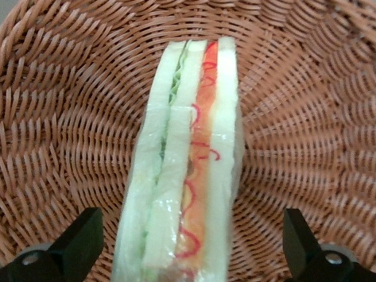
1. How far is the sandwich at <188, 174> from the end of the gripper fingers in centimeters?
3.3 cm
